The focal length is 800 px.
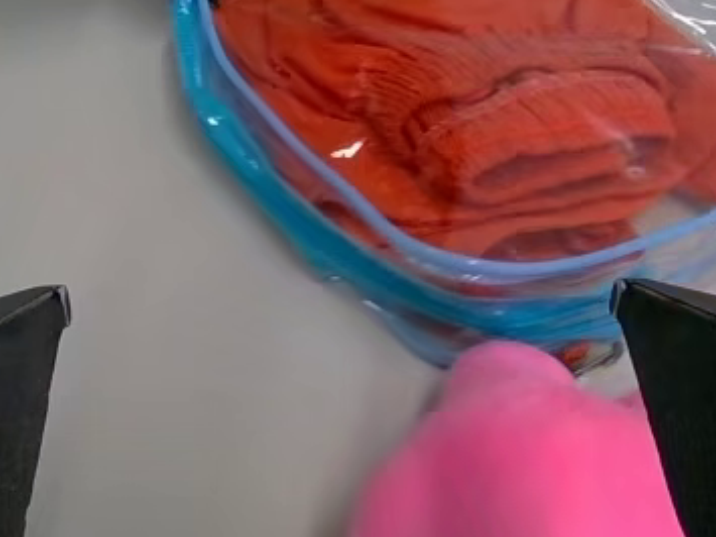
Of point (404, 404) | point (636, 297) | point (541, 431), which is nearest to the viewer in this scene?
point (636, 297)

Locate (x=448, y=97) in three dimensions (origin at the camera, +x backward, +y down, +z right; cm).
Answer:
(-25.3, -5.4, 2.8)

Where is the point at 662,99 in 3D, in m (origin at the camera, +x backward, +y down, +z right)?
(-0.270, -0.056, 0.101)

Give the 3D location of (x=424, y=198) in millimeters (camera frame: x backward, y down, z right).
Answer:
(-244, -21, 20)

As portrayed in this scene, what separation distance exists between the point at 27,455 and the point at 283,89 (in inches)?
7.85

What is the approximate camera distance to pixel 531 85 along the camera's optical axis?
10.16 inches

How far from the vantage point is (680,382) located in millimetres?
89

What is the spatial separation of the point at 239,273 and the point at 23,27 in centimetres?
14.3

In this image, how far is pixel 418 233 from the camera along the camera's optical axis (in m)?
0.240

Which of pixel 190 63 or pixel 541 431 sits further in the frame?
pixel 190 63

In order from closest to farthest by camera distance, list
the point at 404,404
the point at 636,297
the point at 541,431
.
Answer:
1. the point at 636,297
2. the point at 541,431
3. the point at 404,404

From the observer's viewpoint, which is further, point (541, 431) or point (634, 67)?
point (634, 67)

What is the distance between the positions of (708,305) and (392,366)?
0.143 m

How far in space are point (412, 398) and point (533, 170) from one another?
0.079 m

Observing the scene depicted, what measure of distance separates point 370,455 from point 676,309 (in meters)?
0.132

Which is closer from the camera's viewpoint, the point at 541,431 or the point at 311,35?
the point at 541,431

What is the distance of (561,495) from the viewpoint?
5.82 inches

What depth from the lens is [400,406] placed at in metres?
0.219

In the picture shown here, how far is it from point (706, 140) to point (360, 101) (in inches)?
4.59

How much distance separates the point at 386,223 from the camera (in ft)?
0.757

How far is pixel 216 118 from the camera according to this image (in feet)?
0.845

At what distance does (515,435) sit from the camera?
15.8cm

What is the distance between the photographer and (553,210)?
0.245 m
